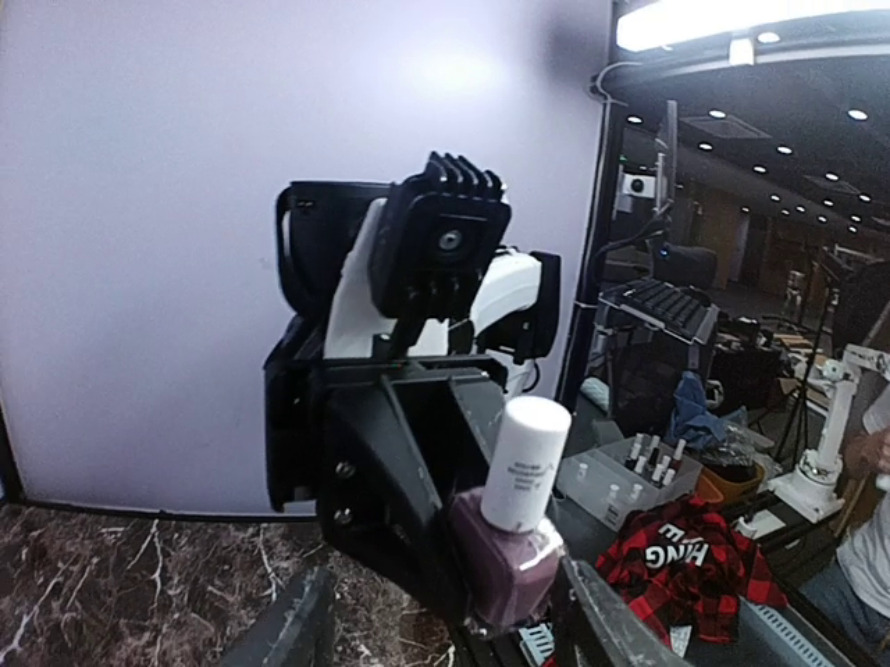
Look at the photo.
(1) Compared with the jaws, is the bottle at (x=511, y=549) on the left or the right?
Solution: right
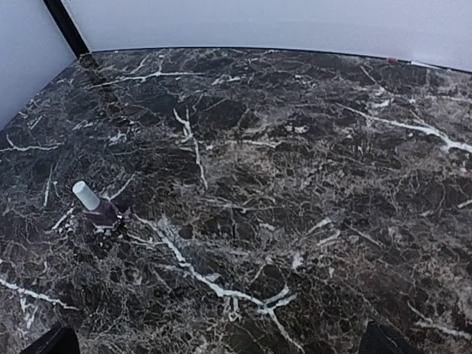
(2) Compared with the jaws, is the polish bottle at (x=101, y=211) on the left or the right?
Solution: left
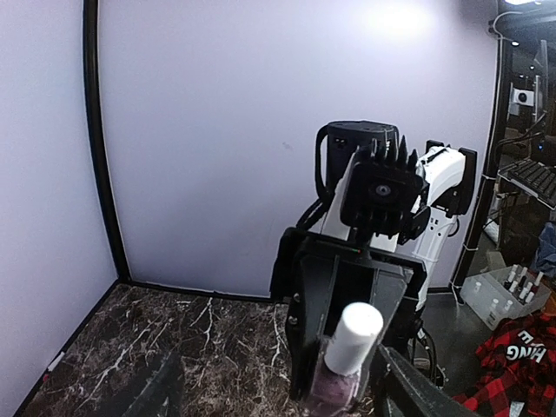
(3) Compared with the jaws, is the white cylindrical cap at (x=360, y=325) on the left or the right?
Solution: right
